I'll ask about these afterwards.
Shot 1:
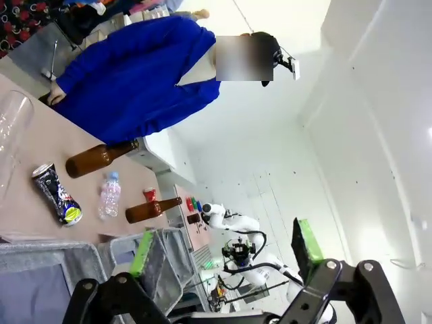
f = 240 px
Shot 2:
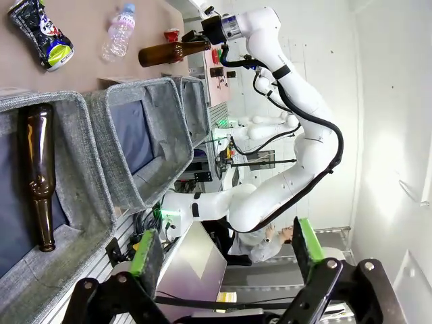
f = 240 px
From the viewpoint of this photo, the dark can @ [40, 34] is 0.24 metres away.
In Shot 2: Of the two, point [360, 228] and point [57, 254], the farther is point [360, 228].
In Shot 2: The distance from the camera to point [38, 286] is 0.23 metres.
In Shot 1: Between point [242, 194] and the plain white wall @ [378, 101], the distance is 2.31 metres.
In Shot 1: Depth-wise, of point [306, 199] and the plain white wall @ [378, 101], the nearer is the plain white wall @ [378, 101].
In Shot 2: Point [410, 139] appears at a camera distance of 1.88 metres.
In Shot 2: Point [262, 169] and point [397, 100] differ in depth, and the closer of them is point [397, 100].
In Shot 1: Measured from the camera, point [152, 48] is 0.68 metres away.
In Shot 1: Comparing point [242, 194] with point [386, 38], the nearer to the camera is point [386, 38].
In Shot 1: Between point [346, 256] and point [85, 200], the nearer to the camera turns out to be point [85, 200].
